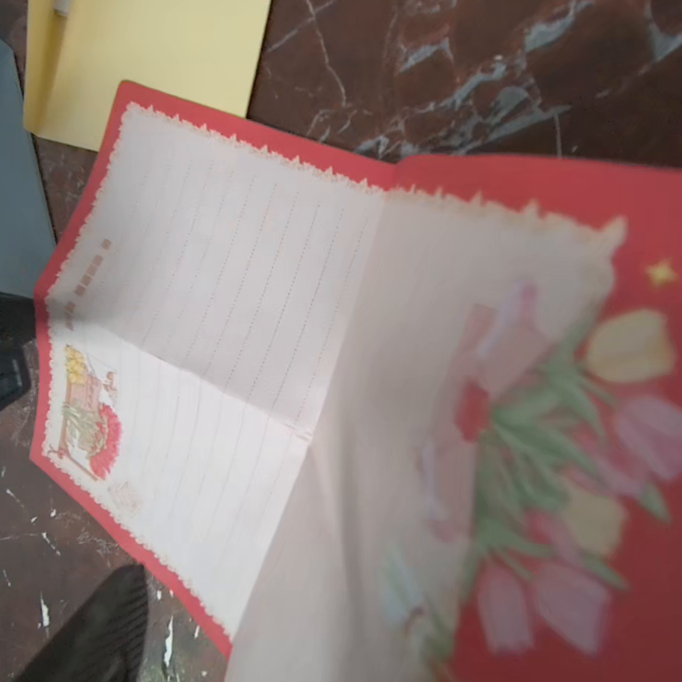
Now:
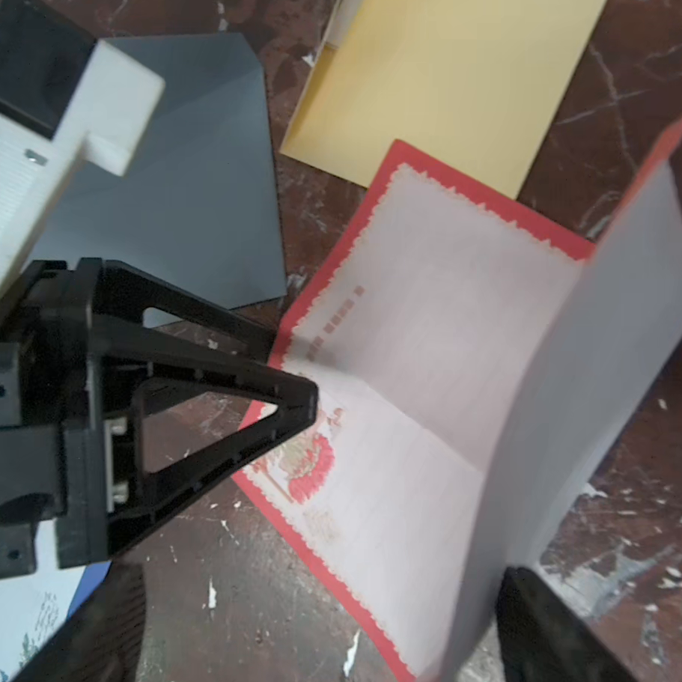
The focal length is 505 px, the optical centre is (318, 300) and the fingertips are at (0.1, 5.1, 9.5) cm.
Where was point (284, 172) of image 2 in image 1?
[45, 157]
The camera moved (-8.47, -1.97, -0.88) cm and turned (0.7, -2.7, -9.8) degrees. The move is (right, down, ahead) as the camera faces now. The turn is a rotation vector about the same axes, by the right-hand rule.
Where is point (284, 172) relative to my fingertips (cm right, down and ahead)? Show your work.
Match in image 1: (45, 157)
Lens distortion: small
Corrected for the turn = (45, 157) rotated by (-0.7, 2.7, 9.8) degrees = (103, 126)
Disparity in x = 103 − 284 = -181 px
Pixels from centre = 103 − 318 = -215 px
Depth = (focal length × move right − pixels from centre × move ahead) ÷ disparity = (505 × (-8.47) − (-215) × (-0.88)) ÷ (-181) = (-4277.35 − 189.2) ÷ (-181) = -4466.55 ÷ (-181) = 24.7 cm
Right of the camera ≈ -1.7 cm
Down from the camera ≈ -5.8 cm
Offset = (right, down, depth) − fingertips = (-1.7, -5.8, 24.7) − (0.1, 5.1, 9.5) = (-1.8, -10.9, 15.2) cm
If I closed now, would that point be between the fingertips? no
